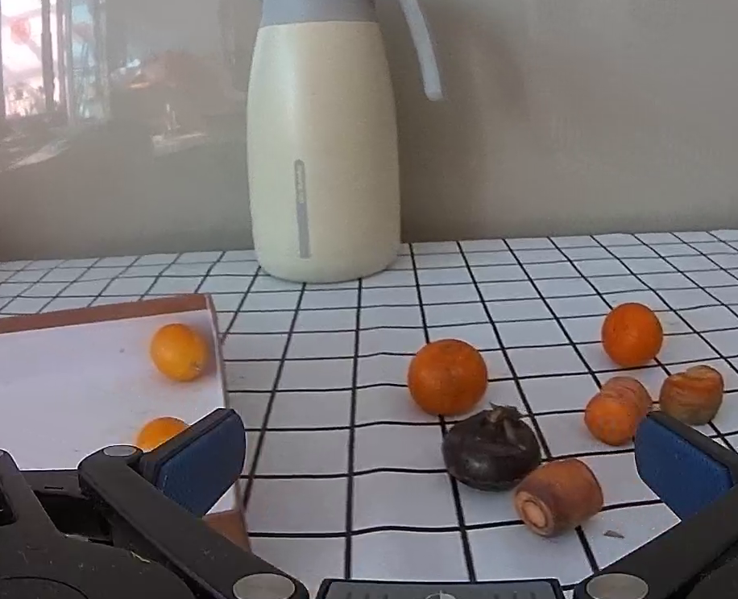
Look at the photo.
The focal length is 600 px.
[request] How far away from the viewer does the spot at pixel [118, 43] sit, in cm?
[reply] 57.4
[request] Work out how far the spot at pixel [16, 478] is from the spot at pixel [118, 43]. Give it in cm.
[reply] 61.6
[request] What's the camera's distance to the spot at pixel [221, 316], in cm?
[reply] 45.7
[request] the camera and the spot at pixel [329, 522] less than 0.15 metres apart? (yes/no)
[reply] No.
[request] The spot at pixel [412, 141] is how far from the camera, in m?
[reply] 0.601
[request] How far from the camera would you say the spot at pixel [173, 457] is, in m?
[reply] 0.106
